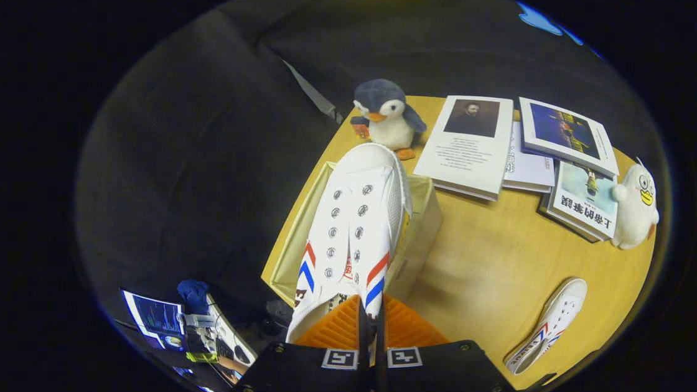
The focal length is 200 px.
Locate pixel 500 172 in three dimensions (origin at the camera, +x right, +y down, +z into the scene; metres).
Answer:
(0.254, -0.053, 0.275)

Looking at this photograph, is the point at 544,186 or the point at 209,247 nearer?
the point at 544,186

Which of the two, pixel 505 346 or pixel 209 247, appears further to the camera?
pixel 209 247

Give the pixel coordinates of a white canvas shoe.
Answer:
[356,225]

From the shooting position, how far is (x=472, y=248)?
1.067 feet

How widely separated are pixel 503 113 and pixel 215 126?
95.5 cm

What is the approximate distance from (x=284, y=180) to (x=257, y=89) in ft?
1.752

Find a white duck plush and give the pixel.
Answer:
[635,206]

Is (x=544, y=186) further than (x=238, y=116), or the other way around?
(x=238, y=116)

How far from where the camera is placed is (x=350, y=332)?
0.085m

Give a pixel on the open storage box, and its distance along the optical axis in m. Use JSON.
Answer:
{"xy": [422, 222], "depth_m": 0.251}

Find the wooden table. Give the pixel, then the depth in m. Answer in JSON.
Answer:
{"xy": [490, 262], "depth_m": 0.294}

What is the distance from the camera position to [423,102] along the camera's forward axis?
0.562m

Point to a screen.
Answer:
[154, 315]

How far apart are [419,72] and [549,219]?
0.605 metres

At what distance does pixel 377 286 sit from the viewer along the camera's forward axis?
0.112 metres

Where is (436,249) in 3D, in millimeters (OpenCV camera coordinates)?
(173, 119, 363)

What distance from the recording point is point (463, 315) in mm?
276

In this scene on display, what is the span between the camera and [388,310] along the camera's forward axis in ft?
0.341

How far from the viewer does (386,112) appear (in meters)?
0.362

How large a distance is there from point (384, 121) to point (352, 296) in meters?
0.389

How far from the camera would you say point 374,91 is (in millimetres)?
338

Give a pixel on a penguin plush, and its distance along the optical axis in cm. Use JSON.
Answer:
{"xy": [386, 116], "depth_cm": 37.8}
